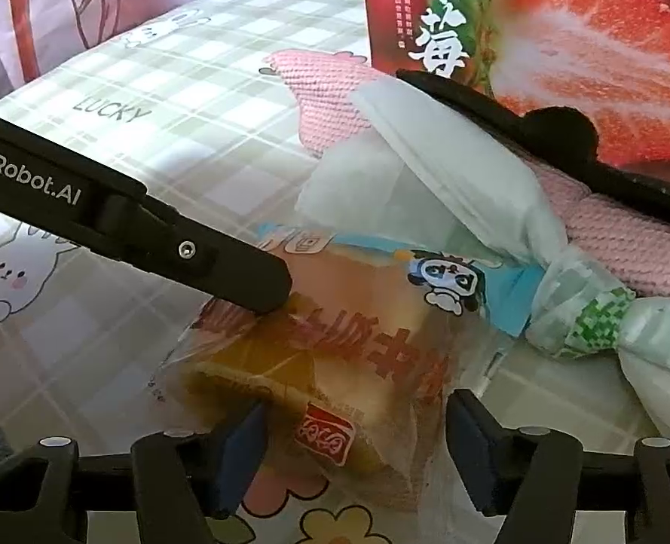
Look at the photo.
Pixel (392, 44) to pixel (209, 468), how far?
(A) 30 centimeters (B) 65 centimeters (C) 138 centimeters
A
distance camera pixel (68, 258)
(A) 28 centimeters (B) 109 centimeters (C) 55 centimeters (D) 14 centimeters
A
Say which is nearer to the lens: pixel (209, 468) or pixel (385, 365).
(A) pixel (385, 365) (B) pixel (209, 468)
B
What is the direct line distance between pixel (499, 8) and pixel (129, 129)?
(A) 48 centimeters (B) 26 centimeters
B
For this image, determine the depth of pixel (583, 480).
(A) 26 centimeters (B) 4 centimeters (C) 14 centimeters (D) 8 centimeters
D
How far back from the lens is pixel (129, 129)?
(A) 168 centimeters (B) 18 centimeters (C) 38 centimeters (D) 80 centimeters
C
